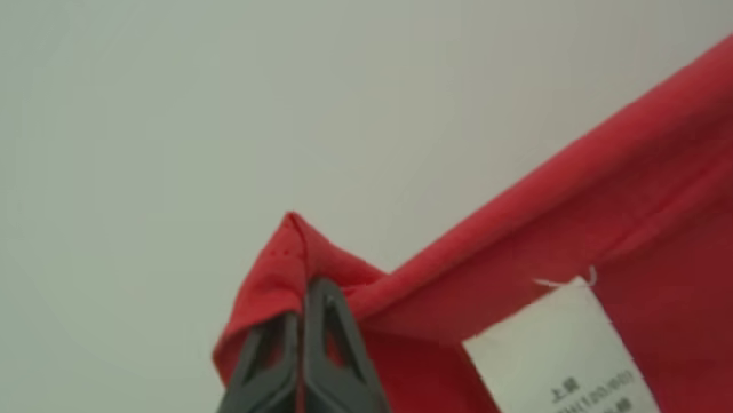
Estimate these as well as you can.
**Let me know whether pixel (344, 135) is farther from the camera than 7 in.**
yes

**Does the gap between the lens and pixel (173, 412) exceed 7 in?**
yes

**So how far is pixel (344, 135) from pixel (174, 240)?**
4.2 in

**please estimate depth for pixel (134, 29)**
10.8 in

